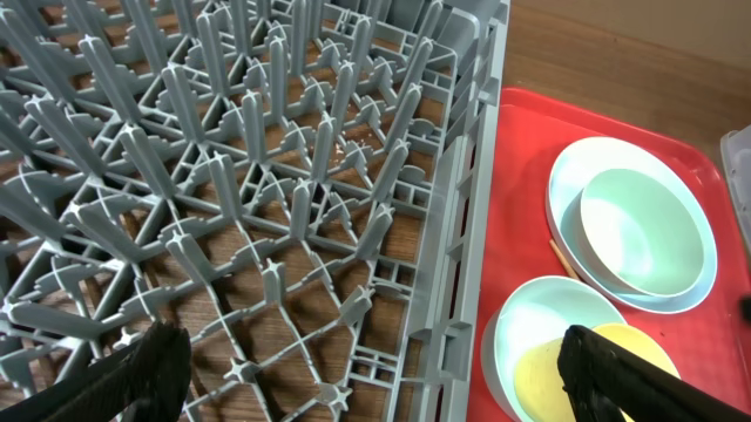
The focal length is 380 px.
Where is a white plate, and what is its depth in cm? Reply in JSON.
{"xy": [595, 154], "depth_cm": 40.4}
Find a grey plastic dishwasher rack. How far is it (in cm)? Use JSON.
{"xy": [100, 133], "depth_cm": 29.2}
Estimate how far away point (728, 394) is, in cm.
33.3
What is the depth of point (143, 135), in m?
0.225
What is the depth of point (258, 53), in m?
0.363
